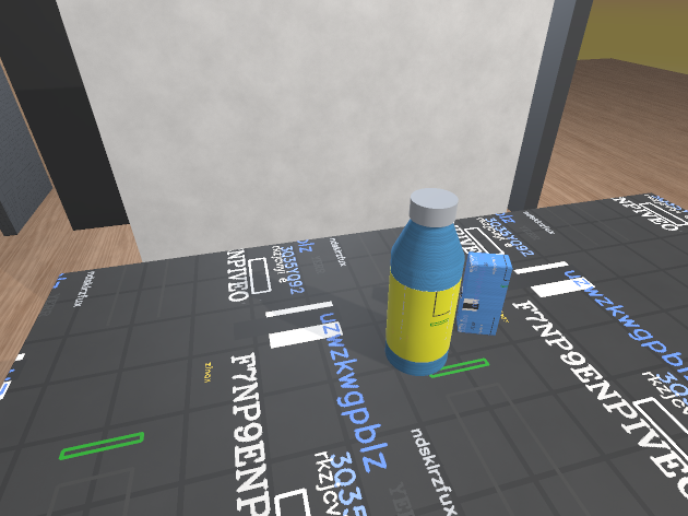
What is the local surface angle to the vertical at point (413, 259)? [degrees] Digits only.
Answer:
24
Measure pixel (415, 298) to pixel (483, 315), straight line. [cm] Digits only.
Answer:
9.5
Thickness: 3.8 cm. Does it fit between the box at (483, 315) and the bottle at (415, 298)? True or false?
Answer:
False
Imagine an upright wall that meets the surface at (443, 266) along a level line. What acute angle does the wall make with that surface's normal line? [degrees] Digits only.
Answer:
66
